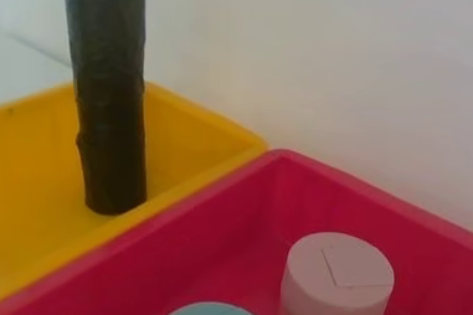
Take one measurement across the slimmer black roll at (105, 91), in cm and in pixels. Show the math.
Real size ≈ 4.4 cm
Edge pixels: (75, 92), (142, 91)
Size in pixels = √((142 − 75)² + (92 − 91)²) = 67 px
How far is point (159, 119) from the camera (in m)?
0.399
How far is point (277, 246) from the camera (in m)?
0.358
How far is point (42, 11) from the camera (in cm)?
60.4
